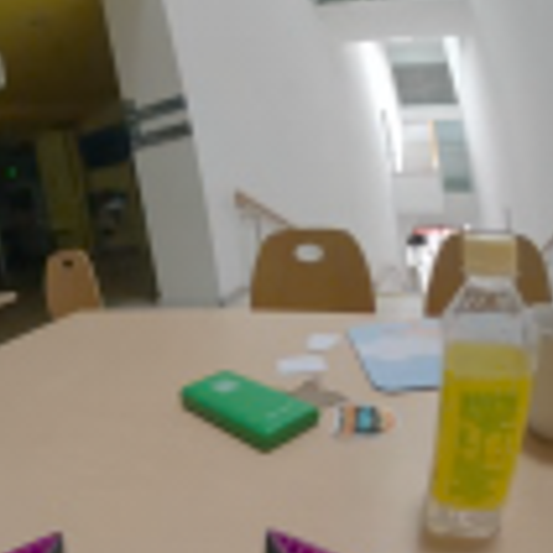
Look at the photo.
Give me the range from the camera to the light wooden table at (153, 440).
Close to 38 centimeters.
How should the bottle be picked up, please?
Upright, with a gentle grip.
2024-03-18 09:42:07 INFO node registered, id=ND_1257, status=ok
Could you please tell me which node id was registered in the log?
The registered node id is ND_1257.
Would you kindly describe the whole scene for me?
A light wooden table fills the foreground, holding several small items, including a green block-like object and a clear bottle with a yellow-green label. Brown wooden chairs stand around it. Behind them are white walls, a bright opening and a darker area on the left.
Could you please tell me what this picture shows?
It shows a light wooden table with a green box-shaped object, a plastic bottle with a yellow-green label and a few small items on it, with wooden chairs behind.
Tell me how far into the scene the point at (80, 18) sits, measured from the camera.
Estimated at 385 centimeters.
